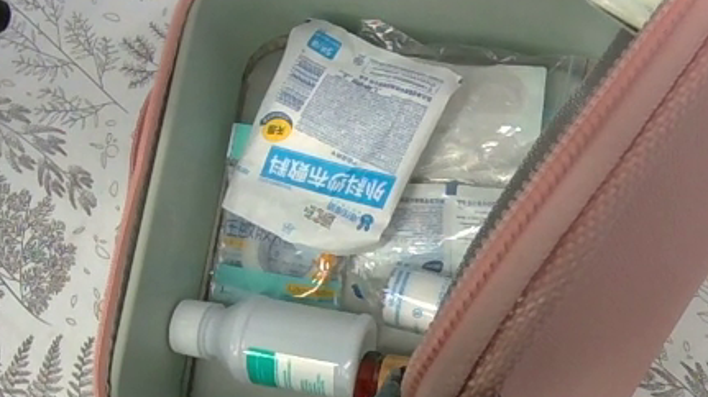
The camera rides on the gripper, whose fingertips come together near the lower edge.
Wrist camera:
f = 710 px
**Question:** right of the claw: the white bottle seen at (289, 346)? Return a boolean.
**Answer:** False

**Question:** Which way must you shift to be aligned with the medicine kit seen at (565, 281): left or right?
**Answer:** right

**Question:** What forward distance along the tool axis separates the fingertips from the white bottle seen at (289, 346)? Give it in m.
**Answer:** 0.119

